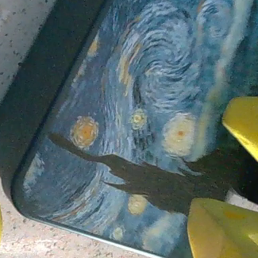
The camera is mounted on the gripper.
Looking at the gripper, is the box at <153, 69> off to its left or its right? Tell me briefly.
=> Right for the box at <153, 69>.
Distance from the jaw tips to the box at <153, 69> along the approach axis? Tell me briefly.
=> 67 mm from the fingertips.
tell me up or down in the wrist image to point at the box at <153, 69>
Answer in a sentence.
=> Move up in the image.
